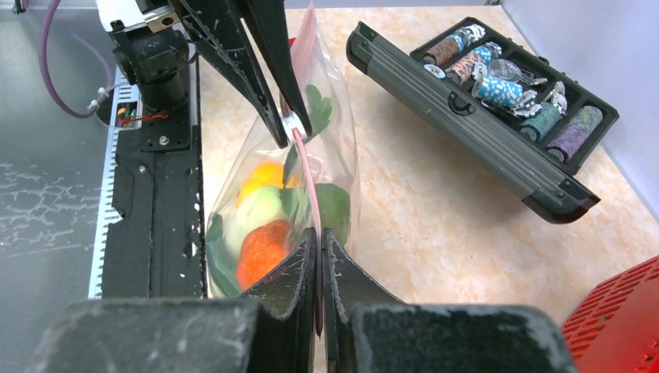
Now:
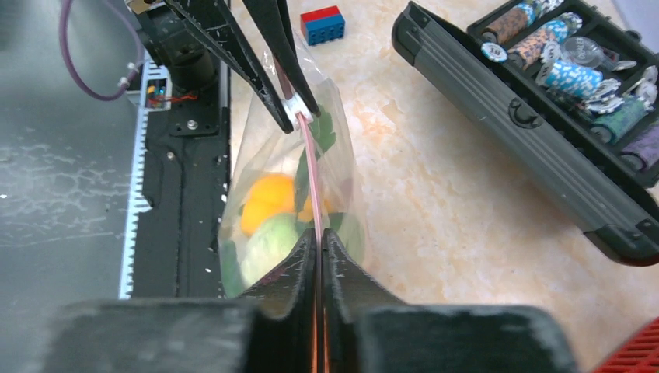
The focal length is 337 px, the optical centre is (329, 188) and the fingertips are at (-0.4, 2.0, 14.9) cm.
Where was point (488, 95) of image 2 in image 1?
[431, 92]
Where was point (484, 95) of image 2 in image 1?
[428, 92]
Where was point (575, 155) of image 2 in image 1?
[506, 132]
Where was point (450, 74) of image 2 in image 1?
[398, 77]
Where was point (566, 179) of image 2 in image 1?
[500, 154]
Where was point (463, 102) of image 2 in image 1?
[411, 100]
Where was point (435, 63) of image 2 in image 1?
[385, 69]
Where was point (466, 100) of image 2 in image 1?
[413, 98]
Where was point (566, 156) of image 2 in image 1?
[498, 134]
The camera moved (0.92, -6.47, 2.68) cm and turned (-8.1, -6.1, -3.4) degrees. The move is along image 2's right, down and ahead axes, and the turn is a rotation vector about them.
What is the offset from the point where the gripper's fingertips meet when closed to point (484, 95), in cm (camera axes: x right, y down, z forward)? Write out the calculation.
Match in image 1: (428, 92)
Lens distortion: small
Corrected for the turn = (428, 92) rotated by (8.1, 6.1, 3.4) degrees = (483, 41)
Shift in y = 41 - 95 = -54 px
Pixels from centre = 41 - 188 = -147 px
Depth = (focal length * move down - pixels from centre * move ahead) / shift = (337 * (-6.47) - (-147) * 2.68) / (-54) = (-2180.39 - (-393.96)) / (-54) = -1786.43 / (-54) = 33.1 cm
Right of the camera = (x - centre x) * depth / focal length = (484 - 329) * 33.1 / 337 = 15.2 cm
Down from the camera = (y - centre y) * depth / focal length = (95 - 188) * 33.1 / 337 = -9.1 cm
From the fingertips = (right, down, depth) - fingertips = (15.2, -9.1, 33.1) - (-0.4, 2.0, 14.9) = (15.6, -11.1, 18.2) cm
Between the fingers? no
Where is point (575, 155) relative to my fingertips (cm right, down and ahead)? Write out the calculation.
Match in image 1: (506, 132)
Lens distortion: small
Corrected for the turn = (506, 132) rotated by (8.1, 6.1, 3.4) degrees = (567, 89)
Shift in y = 89 - 155 = -66 px
Pixels from centre = 89 - 188 = -99 px
Depth = (focal length * move down - pixels from centre * move ahead) / shift = (337 * (-6.47) - (-99) * 2.68) / (-66) = (-2180.39 - (-265.32)) / (-66) = -1915.07 / (-66) = 29.0 cm
Right of the camera ≈ 21.4 cm
Down from the camera ≈ -2.9 cm
From the fingertips = (right, down, depth) - fingertips = (21.4, -2.9, 29.0) - (-0.4, 2.0, 14.9) = (21.8, -4.9, 14.1) cm
Between the fingers? no
